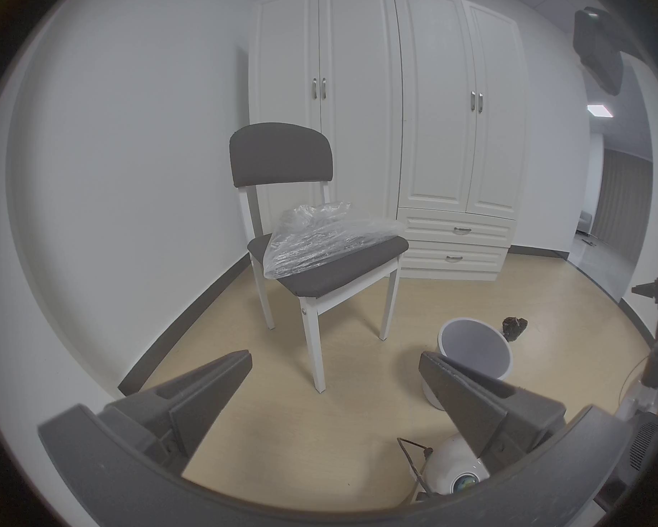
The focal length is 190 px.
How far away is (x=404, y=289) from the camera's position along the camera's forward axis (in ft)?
3.394

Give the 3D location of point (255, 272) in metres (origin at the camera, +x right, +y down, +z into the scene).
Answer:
(-0.267, 0.034, 0.647)

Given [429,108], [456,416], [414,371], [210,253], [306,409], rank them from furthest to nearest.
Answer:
[210,253] > [429,108] > [414,371] > [306,409] > [456,416]

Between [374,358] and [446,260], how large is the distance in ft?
2.491

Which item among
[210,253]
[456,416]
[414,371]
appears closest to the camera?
[456,416]

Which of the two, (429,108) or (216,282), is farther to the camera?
(216,282)

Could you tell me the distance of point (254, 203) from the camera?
1096 mm

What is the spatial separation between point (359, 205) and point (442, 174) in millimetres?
472

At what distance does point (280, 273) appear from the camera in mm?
335

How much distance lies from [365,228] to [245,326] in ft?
2.330

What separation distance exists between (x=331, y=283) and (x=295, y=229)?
7.48 inches

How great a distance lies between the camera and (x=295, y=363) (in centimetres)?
64.4

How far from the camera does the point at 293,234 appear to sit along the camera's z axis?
40.8cm

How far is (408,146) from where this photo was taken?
77.3 cm

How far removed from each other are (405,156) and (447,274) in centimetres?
76.5

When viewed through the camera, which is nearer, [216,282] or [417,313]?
[417,313]

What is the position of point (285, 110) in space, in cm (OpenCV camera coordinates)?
(-22.5, -77.7, 77.1)

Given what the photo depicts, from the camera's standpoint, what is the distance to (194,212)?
803 mm

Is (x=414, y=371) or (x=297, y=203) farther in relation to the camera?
(x=297, y=203)

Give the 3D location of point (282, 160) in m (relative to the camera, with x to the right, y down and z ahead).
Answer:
(-0.155, -0.342, 0.559)

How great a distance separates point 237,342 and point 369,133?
3.729 ft

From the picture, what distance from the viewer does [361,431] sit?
420 millimetres

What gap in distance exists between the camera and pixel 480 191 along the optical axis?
2.607 feet
